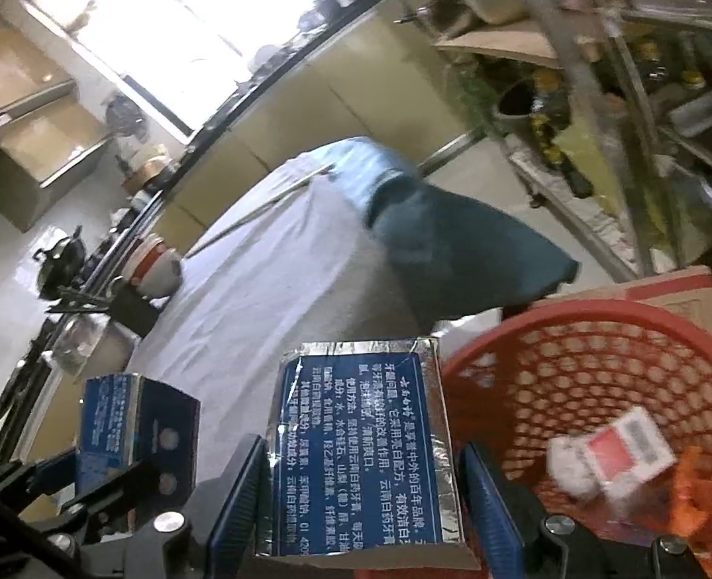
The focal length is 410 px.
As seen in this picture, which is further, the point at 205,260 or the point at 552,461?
the point at 205,260

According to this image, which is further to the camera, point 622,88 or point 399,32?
point 399,32

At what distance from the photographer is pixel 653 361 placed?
7.55 inches

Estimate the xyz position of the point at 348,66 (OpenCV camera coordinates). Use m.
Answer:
(-0.032, -0.881, 1.433)

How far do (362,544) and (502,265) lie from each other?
393 millimetres

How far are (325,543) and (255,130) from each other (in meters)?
1.706

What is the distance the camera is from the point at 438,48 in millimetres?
840

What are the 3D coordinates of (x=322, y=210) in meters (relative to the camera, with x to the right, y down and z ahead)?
(-0.034, -0.080, 0.410)

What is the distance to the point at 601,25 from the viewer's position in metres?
0.292

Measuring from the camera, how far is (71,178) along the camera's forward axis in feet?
5.670

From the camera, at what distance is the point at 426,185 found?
15.49 inches

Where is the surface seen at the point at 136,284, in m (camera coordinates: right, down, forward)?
(-0.429, -0.019, 0.719)

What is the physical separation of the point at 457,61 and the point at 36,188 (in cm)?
186.7

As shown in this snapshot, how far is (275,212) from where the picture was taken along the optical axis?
0.591 metres

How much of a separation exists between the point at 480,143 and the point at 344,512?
5.854 ft

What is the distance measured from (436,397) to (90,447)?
0.187m

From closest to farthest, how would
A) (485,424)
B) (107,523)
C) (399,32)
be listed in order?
(107,523) < (485,424) < (399,32)

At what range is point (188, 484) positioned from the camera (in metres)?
0.188

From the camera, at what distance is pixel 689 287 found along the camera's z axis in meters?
0.289

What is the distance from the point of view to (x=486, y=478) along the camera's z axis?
0.089m

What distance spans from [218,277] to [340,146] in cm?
26.9

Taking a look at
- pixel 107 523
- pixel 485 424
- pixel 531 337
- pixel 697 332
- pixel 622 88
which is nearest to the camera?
pixel 107 523
